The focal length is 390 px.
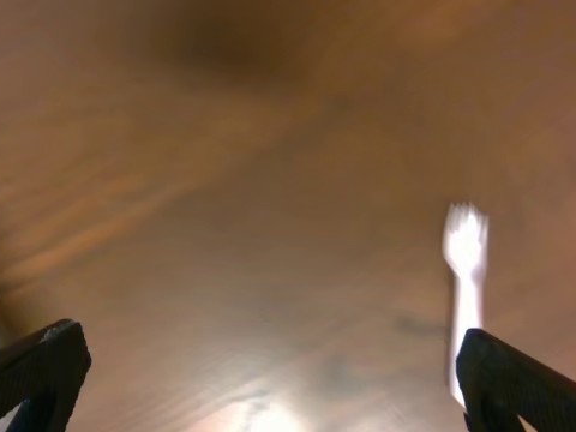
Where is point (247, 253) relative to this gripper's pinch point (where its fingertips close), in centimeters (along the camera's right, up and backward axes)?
(-2.8, 0.3, -22.7)

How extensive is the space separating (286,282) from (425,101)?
7.49 inches

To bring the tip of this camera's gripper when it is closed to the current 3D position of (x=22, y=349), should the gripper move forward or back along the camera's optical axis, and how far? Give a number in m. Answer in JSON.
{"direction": "back", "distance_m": 0.020}

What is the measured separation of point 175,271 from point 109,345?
83mm

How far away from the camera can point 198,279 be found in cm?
32.0

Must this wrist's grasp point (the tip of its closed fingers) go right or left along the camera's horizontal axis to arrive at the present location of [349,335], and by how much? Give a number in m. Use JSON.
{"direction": "right", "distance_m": 0.056}

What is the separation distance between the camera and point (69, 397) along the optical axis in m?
0.088

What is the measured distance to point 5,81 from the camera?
0.317 meters

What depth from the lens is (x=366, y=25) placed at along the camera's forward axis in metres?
0.330

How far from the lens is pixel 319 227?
325mm

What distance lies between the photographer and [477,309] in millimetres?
327

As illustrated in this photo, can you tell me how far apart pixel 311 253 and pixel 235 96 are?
0.146 meters

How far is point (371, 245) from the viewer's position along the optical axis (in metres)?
0.326

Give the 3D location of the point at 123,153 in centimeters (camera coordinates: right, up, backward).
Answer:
(-13.9, 5.3, -32.0)

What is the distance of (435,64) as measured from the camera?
33.1 cm

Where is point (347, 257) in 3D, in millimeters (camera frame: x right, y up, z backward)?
(49, -34, -325)

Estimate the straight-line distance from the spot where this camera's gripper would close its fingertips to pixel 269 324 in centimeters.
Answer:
23.4

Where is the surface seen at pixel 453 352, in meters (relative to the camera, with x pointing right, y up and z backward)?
(0.135, -0.112, -0.327)

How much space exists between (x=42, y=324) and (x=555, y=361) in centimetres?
42.6

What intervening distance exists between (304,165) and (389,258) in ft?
0.343

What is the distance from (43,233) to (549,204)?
1.387 feet

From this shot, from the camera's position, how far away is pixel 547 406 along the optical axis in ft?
0.219
